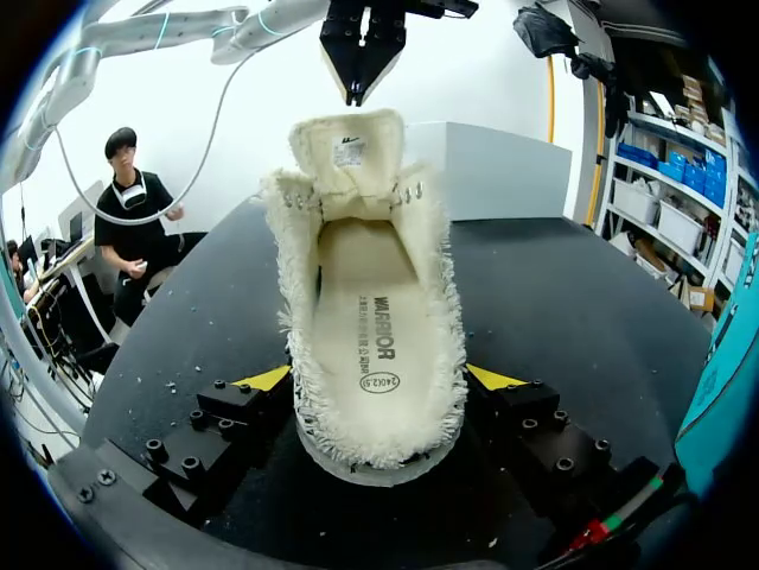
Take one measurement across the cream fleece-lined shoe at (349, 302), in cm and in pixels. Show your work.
True span ≈ 7.1 cm
Endpoints: (286, 312), (454, 287)
Span in the image = √((454 - 286)² + (312 - 287)²) = 170 px
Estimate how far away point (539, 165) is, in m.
0.323
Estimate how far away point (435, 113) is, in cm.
131.5
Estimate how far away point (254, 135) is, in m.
1.186
